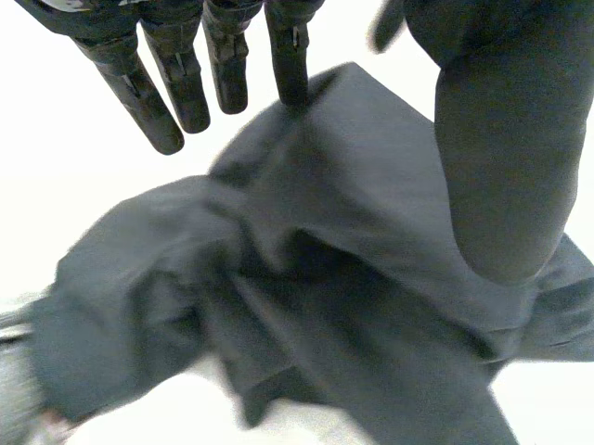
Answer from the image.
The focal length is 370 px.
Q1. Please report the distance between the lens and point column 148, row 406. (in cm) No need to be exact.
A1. about 33 centimeters

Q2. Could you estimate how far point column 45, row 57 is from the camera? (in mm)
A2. about 526 millimeters

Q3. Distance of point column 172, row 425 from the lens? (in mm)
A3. about 315 millimeters

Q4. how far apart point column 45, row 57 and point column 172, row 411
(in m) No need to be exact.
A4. about 0.52 meters

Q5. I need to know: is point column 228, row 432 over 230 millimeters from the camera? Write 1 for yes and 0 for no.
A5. 1

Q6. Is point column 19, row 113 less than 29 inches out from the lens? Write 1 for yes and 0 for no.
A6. 1

